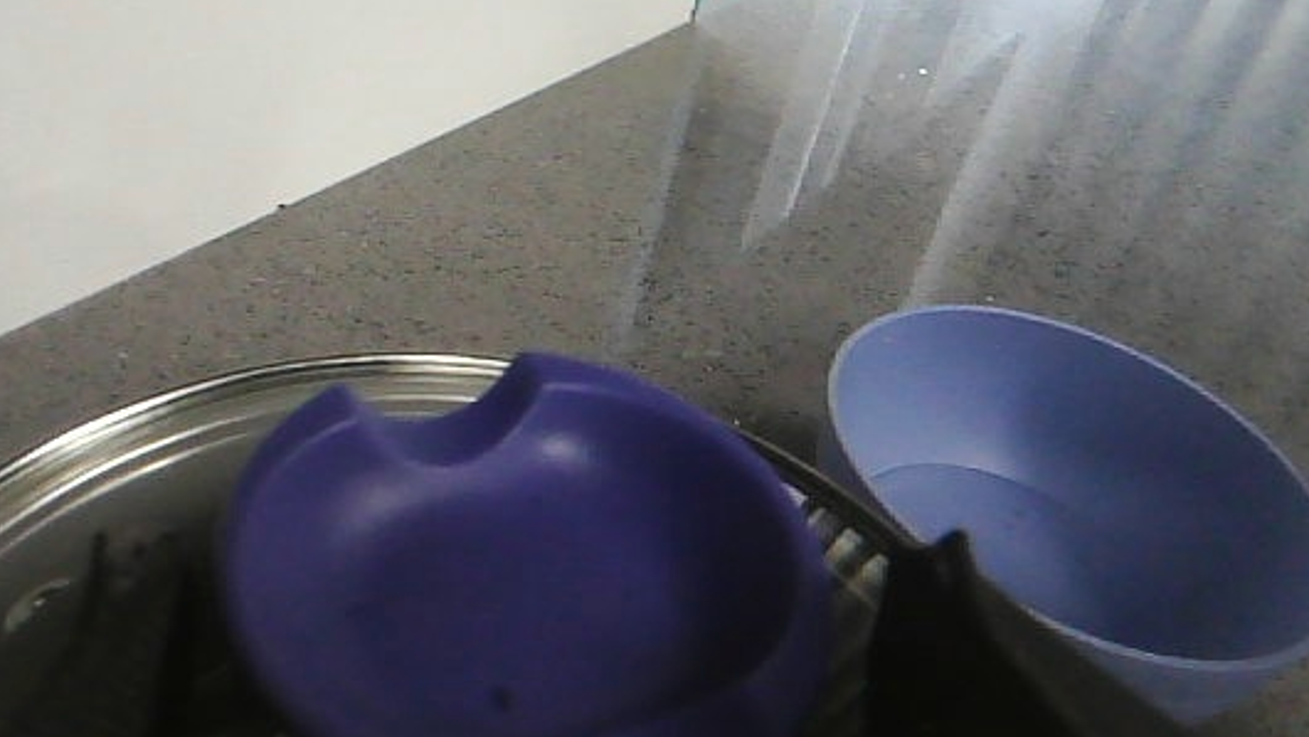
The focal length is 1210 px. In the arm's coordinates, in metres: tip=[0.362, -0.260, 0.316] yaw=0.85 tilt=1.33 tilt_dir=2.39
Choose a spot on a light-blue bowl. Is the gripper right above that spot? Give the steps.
Light-blue bowl: pixel (1120, 499)
Spot straight below the gripper: (527, 680)
Gap right in the image ≈ 0.223 m
Gap up in the image ≈ 0.221 m
Image right, in the arm's axes = (cos(yaw), sin(yaw)) = (cos(0.85), sin(0.85)) = (0.660, 0.751)
Image up, in the arm's axes = (-sin(yaw), cos(yaw)) = (-0.751, 0.660)
Move = gap right × image right + gap up × image up = 0.223 × (0.660, 0.751) + 0.221 × (-0.751, 0.660) = (-0.019, 0.313) m
Target = tip + move = (0.362, -0.260) + (-0.019, 0.313) = (0.343, 0.053) m
Length of the move = √((-0.019)² + 0.313²) = 0.314 m
Lined up (within 0.02 m)? 0.314 ≥ 0.02, so no
